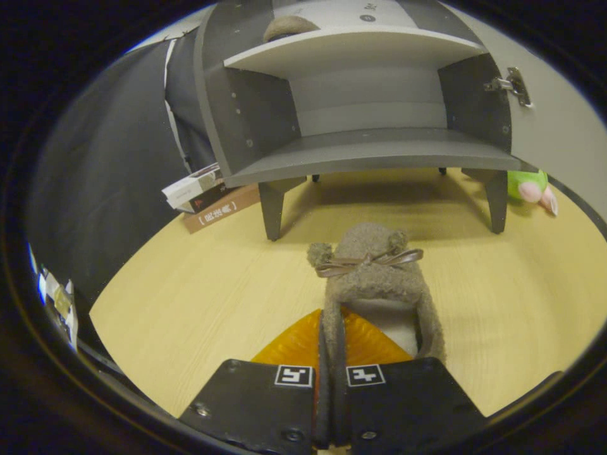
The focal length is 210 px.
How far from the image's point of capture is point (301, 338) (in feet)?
0.34

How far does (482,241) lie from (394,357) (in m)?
0.23

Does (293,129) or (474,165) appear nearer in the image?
(474,165)

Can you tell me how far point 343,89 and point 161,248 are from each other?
57.6cm

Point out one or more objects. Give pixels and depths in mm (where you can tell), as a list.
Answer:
- fuzzy shoe (373, 277)
- open shoe cabinet (372, 148)
- table (201, 297): 240 mm

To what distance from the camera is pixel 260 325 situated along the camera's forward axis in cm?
18.5

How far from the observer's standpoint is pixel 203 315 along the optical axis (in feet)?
0.69

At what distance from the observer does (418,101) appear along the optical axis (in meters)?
0.30

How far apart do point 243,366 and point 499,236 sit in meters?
0.33

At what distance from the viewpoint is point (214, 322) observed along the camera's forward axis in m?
0.20

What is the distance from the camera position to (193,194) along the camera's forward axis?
17.00 inches

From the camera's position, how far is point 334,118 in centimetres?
38.3

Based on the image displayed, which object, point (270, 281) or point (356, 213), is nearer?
point (270, 281)

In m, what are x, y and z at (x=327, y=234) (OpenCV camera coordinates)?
(0.033, 0.012, 0.293)

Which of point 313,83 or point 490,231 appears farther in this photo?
point 313,83

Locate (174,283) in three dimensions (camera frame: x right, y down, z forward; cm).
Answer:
(-21.6, 10.1, 28.2)

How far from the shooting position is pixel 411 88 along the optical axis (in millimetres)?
283

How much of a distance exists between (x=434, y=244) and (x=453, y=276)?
6.2 cm
